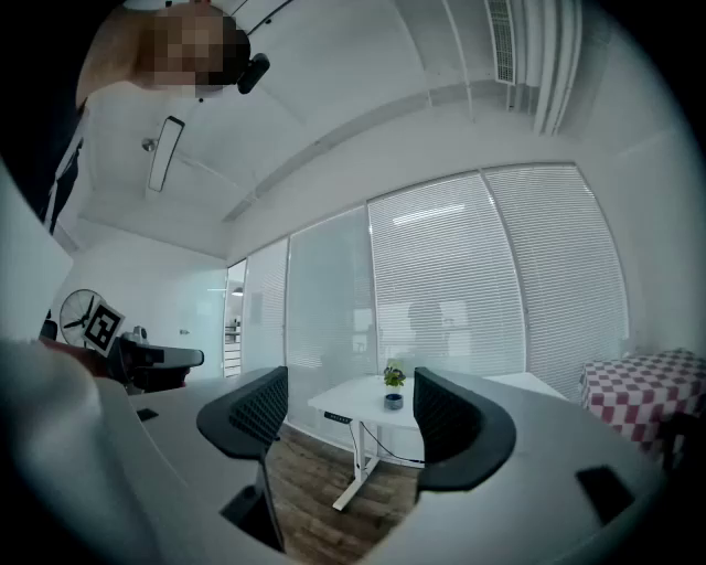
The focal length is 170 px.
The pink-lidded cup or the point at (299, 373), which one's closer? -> can't see any pink-lidded cup
Point to a plant. -> (393, 377)
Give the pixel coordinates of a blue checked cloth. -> not visible
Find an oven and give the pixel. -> not found
